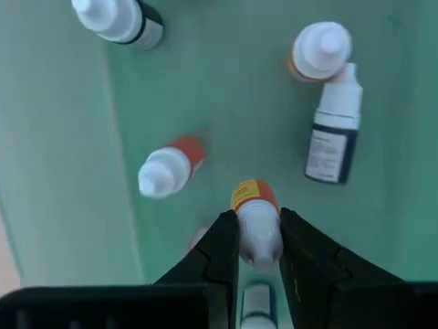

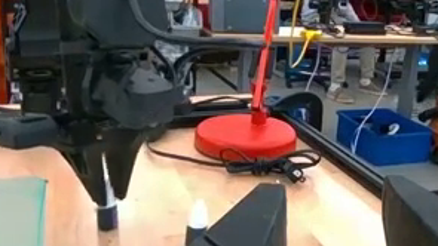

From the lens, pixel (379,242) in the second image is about 450mm away.
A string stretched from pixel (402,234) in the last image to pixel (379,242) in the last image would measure 395mm.
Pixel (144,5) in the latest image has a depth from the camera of 360mm.
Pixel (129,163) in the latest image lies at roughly 469mm from the camera.
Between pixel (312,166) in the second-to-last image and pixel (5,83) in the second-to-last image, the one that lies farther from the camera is pixel (5,83) in the second-to-last image.
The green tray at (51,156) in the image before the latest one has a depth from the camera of 165mm.
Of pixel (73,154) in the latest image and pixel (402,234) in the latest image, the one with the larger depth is pixel (73,154) in the latest image.
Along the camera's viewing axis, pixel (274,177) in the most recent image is 594mm out.
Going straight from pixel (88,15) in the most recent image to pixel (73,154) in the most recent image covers 142mm.
